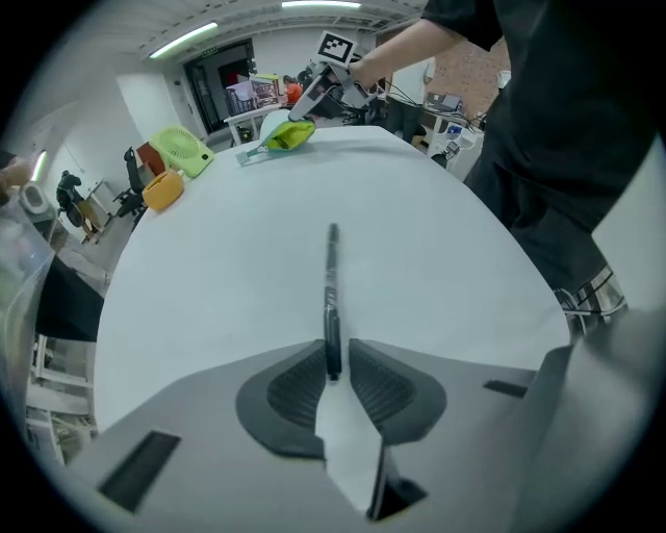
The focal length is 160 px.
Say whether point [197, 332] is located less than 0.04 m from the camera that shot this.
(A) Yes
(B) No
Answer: (B) No
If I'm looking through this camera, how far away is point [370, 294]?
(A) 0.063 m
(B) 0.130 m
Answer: (B) 0.130 m
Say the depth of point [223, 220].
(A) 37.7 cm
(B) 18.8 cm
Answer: (B) 18.8 cm
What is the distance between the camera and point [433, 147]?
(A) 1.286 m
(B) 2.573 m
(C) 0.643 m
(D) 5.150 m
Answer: (A) 1.286 m
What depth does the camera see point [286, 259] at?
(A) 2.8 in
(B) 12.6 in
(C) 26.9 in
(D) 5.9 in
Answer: (D) 5.9 in
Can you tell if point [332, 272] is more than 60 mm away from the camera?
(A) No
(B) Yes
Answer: (B) Yes
